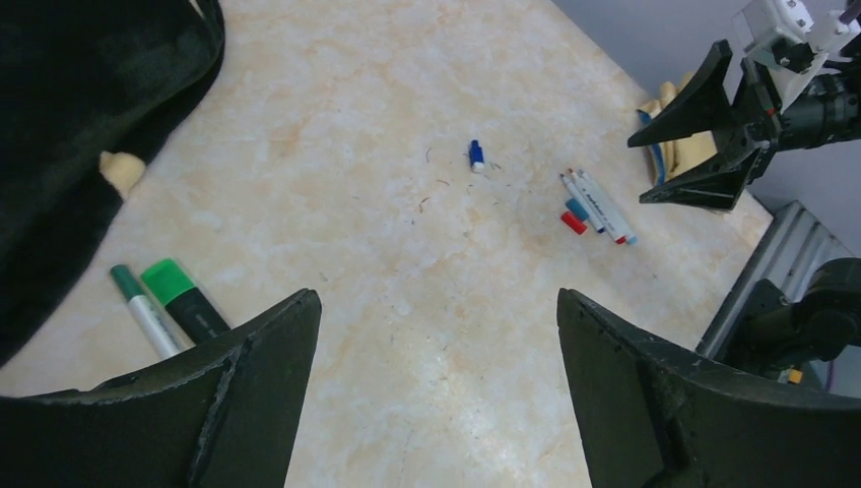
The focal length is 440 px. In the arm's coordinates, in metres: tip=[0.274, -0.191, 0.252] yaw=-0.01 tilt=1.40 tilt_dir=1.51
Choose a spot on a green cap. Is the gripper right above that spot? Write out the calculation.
Green cap: pixel (169, 284)
Going straight down, the gripper lands at: (354, 412)
Gap right in the picture ≈ -0.152 m
Gap up in the picture ≈ 0.080 m
Picture right, in the arm's axes = (cos(yaw), sin(yaw)) = (cos(-0.01), sin(-0.01)) = (1.000, -0.010)
Picture up, in the arm's axes = (-sin(yaw), cos(yaw)) = (0.010, 1.000)
Move = gap right * picture right + gap up * picture up = -0.152 * (1.000, -0.010) + 0.080 * (0.010, 1.000) = (-0.151, 0.082) m
New position = tip + move = (0.274, -0.191) + (-0.151, 0.082) = (0.123, -0.109) m
Length of the move = sqrt((-0.151)^2 + 0.082^2) = 0.172 m
Lined up (within 0.02 m)? 0.172 >= 0.02, so no
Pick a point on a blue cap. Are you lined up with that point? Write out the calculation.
Blue cap: pixel (572, 203)
Going straight down, the gripper lands at: (354, 412)
Gap right in the picture ≈ 0.236 m
Gap up in the picture ≈ 0.247 m
Picture right, in the arm's axes = (cos(yaw), sin(yaw)) = (cos(-0.01), sin(-0.01)) = (1.000, -0.010)
Picture up, in the arm's axes = (-sin(yaw), cos(yaw)) = (0.010, 1.000)
Move = gap right * picture right + gap up * picture up = 0.236 * (1.000, -0.010) + 0.247 * (0.010, 1.000) = (0.238, 0.245) m
New position = tip + move = (0.274, -0.191) + (0.238, 0.245) = (0.512, 0.054) m
Length of the move = sqrt(0.238^2 + 0.245^2) = 0.342 m
Lined up (within 0.02 m)? 0.342 >= 0.02, so no
